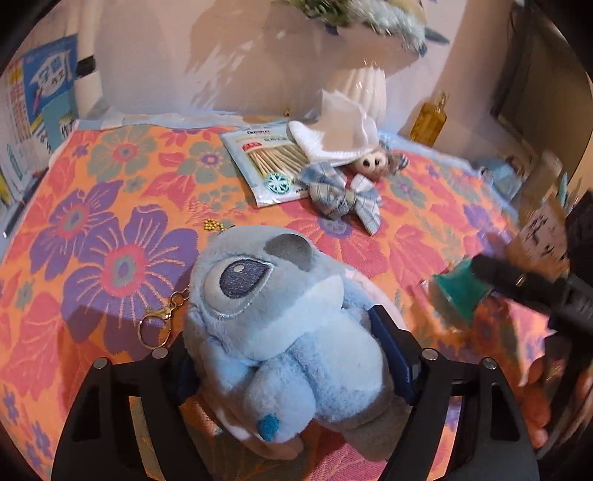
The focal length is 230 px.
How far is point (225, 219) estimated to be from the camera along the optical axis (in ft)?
0.53

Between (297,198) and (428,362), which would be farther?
(297,198)

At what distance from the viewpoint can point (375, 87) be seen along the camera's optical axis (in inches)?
8.60

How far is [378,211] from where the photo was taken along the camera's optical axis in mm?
192

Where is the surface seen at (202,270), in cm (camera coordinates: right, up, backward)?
(-4.1, -1.1, -9.6)

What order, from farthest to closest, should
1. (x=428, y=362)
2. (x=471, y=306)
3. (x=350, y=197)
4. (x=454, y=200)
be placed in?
(x=454, y=200) > (x=350, y=197) > (x=471, y=306) > (x=428, y=362)

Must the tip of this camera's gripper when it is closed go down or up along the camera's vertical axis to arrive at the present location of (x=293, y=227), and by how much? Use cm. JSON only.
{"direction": "up", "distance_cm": 4.9}

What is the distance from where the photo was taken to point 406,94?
1.073ft

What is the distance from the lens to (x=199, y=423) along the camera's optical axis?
0.08 metres

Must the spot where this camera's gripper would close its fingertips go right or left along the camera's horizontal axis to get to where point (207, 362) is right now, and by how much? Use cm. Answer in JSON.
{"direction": "left", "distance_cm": 3.3}

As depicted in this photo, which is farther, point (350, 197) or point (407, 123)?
point (407, 123)

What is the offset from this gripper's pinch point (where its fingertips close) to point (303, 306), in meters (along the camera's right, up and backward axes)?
(0.004, 0.013, 0.051)

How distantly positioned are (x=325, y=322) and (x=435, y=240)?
0.578 ft

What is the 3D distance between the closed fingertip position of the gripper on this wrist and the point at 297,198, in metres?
0.09

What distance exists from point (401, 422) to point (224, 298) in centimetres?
8.7

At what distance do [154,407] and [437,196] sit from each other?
13.03 inches

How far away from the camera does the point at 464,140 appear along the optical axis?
41.1 centimetres

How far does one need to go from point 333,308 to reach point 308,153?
16.7 centimetres

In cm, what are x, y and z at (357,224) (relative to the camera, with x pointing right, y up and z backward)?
(5.3, 1.9, -18.5)

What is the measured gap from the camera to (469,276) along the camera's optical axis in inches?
5.13

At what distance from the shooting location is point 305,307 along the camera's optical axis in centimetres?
8.0

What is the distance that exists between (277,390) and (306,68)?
40.2cm

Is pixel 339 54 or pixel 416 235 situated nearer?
pixel 416 235

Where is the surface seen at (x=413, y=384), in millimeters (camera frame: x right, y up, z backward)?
(42, -48, -61)

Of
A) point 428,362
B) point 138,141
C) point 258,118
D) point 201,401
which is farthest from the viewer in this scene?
point 258,118

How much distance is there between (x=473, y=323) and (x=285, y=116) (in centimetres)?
37.7

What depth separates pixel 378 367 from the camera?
7.3 centimetres
